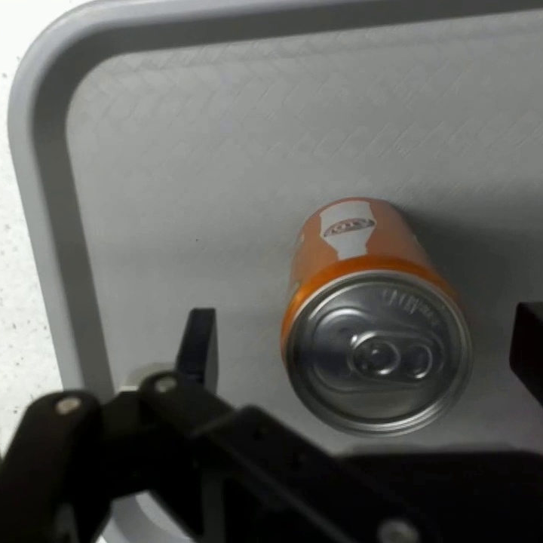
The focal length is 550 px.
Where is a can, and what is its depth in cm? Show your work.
Location: (375, 338)
Endpoints: (283, 354), (447, 284)
Size in pixels = sqrt((447 - 283)^2 + (354 - 284)^2) = 178 px
Physical size ≈ 5.1 cm
Distance from the camera = focal length * physical size / size in pixels = 550 * 5.1 / 178 = 15.8 cm
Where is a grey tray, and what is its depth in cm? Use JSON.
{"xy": [536, 123], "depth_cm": 23.3}
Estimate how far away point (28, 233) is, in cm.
27.3
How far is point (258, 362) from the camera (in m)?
0.279
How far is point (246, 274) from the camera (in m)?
0.266
